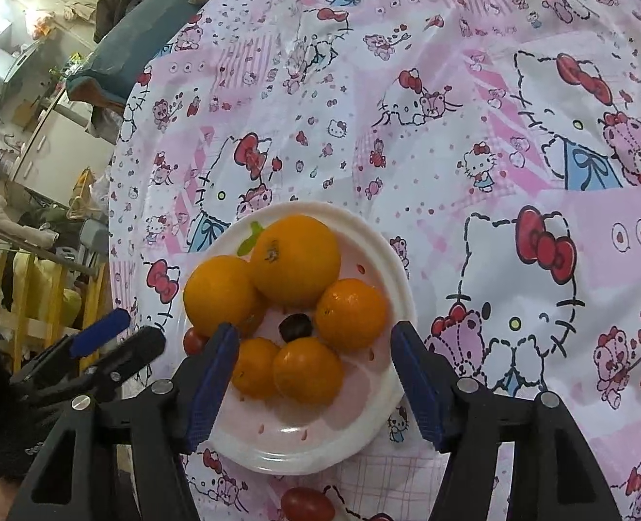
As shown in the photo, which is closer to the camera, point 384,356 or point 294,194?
point 384,356

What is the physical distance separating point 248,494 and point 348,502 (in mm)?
90

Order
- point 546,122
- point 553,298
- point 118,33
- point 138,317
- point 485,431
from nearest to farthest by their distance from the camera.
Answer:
point 485,431, point 553,298, point 546,122, point 138,317, point 118,33

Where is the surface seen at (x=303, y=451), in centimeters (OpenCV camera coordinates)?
(-1.0, 12.2, 16.2)

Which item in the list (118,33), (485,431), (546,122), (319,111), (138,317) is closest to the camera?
(485,431)

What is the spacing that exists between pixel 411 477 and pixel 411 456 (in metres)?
0.015

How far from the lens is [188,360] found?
0.088 meters

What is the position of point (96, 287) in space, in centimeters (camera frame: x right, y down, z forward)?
(-108.2, 14.2, 115.1)

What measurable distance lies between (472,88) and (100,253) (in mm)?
1987

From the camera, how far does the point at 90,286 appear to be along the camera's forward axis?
1.190 metres

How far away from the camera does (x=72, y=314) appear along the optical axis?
1254 mm

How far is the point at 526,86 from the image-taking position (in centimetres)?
16.1

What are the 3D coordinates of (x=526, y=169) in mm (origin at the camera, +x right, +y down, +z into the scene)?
(129, -56, 148)

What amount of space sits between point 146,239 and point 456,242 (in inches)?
11.83

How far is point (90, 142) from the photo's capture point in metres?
1.815

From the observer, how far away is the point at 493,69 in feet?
0.589

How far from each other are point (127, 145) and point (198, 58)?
169mm

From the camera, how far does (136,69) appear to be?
342 millimetres

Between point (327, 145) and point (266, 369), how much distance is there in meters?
0.178

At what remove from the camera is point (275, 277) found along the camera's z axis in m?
0.182

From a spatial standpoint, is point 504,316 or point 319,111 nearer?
point 504,316

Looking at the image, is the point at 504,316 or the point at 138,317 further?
the point at 138,317

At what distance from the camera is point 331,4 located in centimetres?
27.9
